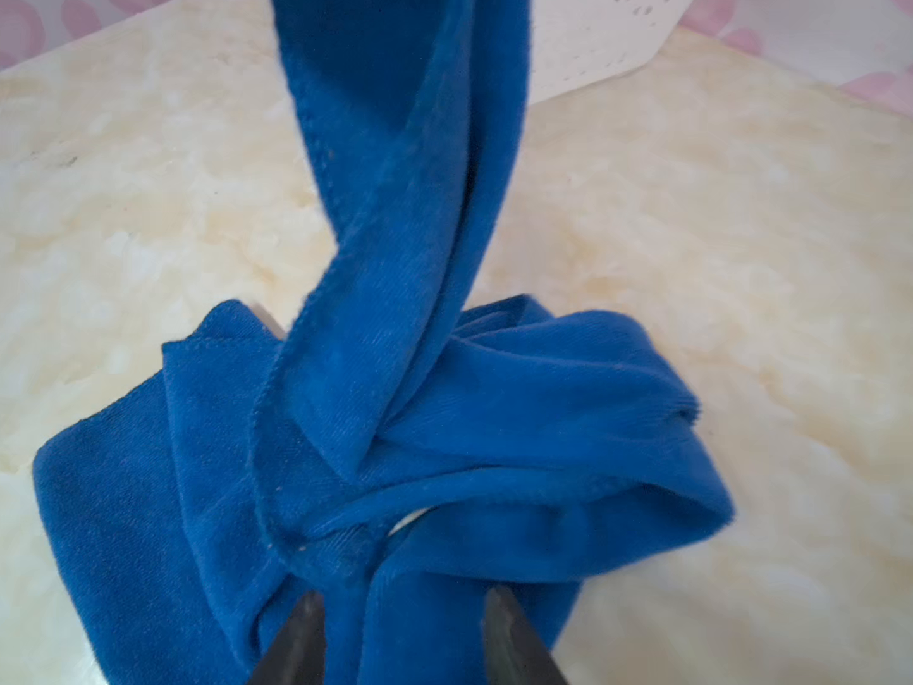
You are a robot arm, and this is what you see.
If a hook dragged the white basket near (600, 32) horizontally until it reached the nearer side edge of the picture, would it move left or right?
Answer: Right.
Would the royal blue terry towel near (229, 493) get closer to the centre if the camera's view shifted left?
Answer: Yes.
